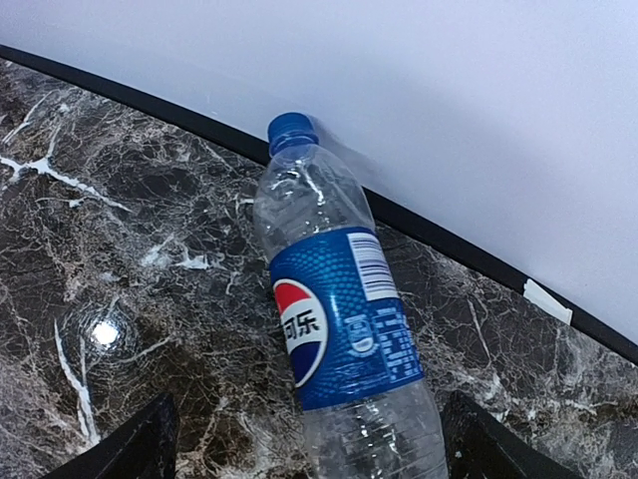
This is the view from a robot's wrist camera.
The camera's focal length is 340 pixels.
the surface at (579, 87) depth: 12.8 cm
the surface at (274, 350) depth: 18.5 cm
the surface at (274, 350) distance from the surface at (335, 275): 6.7 cm
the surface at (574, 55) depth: 11.7 cm
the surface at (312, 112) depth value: 22.9 cm
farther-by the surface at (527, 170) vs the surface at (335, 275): 3.8 cm
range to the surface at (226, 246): 20.8 cm
